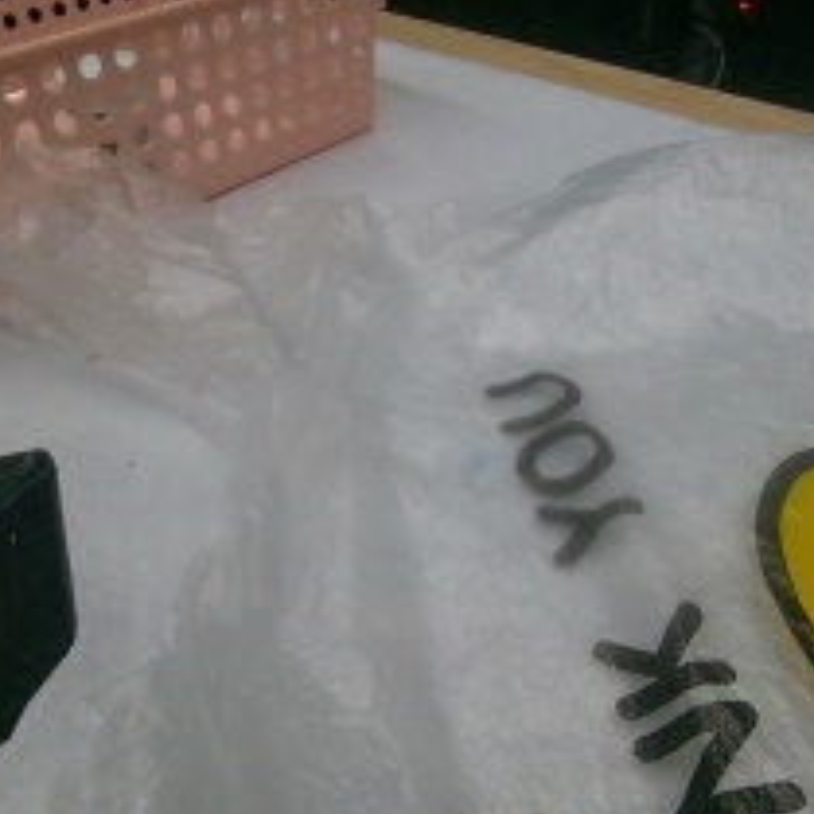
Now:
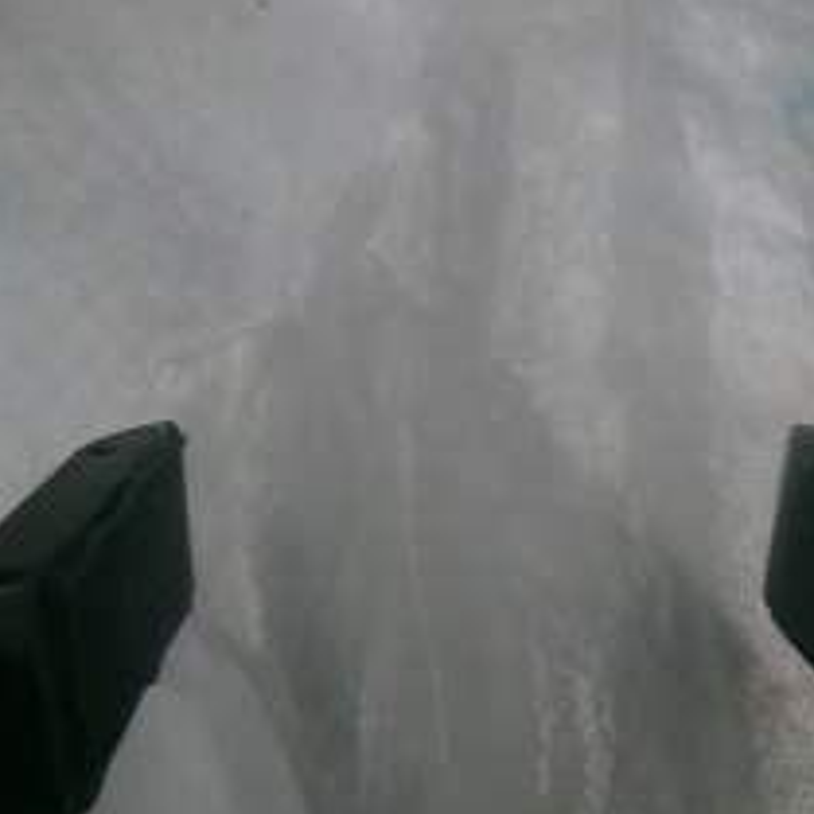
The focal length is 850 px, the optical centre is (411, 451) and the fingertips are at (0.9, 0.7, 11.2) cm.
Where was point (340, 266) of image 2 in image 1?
[187, 616]
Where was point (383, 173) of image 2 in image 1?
[207, 555]
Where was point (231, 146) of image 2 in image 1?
[115, 556]
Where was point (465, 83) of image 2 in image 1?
[254, 495]
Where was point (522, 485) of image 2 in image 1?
[308, 718]
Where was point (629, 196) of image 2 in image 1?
[363, 543]
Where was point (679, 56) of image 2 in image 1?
[393, 454]
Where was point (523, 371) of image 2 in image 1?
[303, 653]
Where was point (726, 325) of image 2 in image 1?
[437, 609]
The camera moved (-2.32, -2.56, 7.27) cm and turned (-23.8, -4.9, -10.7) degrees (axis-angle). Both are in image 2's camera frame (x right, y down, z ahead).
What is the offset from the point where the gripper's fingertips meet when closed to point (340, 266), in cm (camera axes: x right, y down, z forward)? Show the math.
Match in image 1: (187, 616)
Lens distortion: small
Corrected for the turn = (187, 616) rotated by (23.8, 4.9, 10.7) degrees = (268, 222)
Shift in x = 268 - 340 = -72 px
Pixels from centre = 268 - 411 = -143 px
Depth = (focal length * move right - pixels from centre * move ahead) / shift = (850 * (-2.32) - (-143) * 7.27) / (-72) = (-1972 - (-1039.61)) / (-72) = -932.39 / (-72) = 12.9 cm
Right of the camera = (x - centre x) * depth / focal length = (340 - 411) * 12.9 / 850 = -1.1 cm
Down from the camera = (y - centre y) * depth / focal length = (266 - 451) * 12.9 / 850 = -2.8 cm
From the fingertips = (right, down, depth) - fingertips = (-1.1, -2.8, 12.9) - (0.9, 0.7, 11.2) = (-2.0, -3.5, 1.7) cm
Between the fingers? no
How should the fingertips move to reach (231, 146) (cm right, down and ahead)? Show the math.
Match in image 1: (115, 556)
Lens distortion: small, but the point shifts too little to triangulate reliably
Depth by eye ≈ 14.2 cm
Right of the camera = (x - centre x) * depth / focal length = (231 - 411) * 14.2 / 850 = -3.0 cm
Down from the camera = (y - centre y) * depth / focal length = (146 - 451) * 14.2 / 850 = -5.1 cm
From the fingertips = (right, down, depth) - fingertips = (-3.0, -5.1, 14.2) - (0.9, 0.7, 11.2) = (-3.9, -5.8, 3.0) cm
Between the fingers? no
